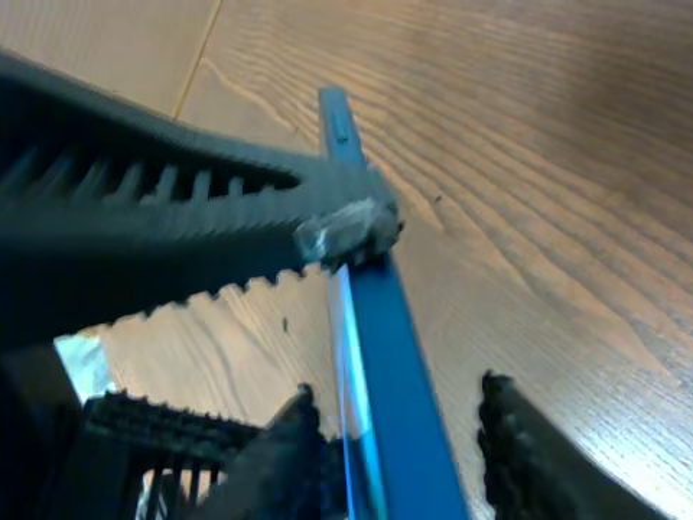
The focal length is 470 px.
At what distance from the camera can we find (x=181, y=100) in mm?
694

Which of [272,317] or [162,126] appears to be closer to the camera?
[162,126]

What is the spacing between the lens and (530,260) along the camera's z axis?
26.3 centimetres

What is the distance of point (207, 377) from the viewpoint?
0.513 meters

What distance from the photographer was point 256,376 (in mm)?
448

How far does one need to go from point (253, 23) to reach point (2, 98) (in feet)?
1.851

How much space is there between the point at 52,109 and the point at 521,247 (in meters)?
0.245

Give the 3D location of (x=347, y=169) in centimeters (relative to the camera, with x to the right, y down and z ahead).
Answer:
(0.0, -1.4, 7.5)

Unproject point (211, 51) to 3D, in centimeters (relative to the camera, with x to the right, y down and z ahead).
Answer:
(-18.0, -28.2, 64.5)

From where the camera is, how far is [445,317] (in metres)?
0.300

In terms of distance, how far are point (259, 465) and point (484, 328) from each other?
231mm

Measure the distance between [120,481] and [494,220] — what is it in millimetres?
235

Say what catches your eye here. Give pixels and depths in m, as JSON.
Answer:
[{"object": "phone", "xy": [377, 318], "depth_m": 0.060}]

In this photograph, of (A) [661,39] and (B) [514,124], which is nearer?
(A) [661,39]

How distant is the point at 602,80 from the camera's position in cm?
24.7

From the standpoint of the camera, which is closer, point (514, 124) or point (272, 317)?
point (514, 124)

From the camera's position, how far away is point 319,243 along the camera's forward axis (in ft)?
0.202

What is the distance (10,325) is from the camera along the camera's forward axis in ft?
0.160
